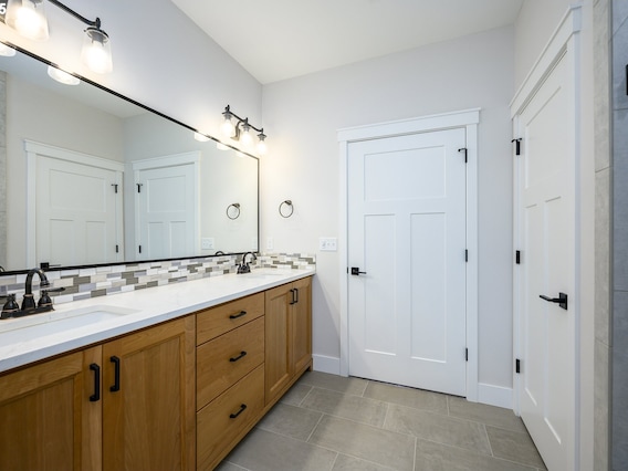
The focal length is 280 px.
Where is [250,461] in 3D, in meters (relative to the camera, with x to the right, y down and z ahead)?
(-0.35, 1.23, 1.51)

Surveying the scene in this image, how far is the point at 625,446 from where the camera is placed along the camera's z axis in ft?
3.04

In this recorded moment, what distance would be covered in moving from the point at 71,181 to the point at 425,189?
2.27 meters

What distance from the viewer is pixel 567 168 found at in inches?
48.7

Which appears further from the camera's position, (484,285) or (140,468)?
(484,285)

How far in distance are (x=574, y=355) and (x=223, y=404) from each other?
5.29 ft

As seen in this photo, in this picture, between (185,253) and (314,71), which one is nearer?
(185,253)

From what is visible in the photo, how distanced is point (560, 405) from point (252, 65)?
3167 mm

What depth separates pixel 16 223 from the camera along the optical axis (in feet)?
3.71

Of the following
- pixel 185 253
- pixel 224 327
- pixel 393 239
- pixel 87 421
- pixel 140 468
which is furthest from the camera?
pixel 393 239

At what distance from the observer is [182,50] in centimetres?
195

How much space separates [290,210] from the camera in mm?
2695

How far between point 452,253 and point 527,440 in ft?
4.00

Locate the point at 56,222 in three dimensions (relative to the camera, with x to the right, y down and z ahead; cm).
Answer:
(-120, -6, 127)

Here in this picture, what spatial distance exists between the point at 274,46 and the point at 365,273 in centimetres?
206

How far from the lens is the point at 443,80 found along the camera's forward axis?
2.22 m

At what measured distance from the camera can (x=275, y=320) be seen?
1.97m

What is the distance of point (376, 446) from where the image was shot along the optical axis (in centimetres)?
164

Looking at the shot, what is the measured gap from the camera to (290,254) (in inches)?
106

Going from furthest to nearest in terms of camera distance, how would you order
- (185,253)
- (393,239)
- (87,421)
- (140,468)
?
(393,239) > (185,253) > (140,468) > (87,421)

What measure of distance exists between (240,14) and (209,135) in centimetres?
86

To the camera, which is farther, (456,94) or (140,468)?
(456,94)

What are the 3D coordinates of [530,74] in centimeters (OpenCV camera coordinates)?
(126, -94, 164)
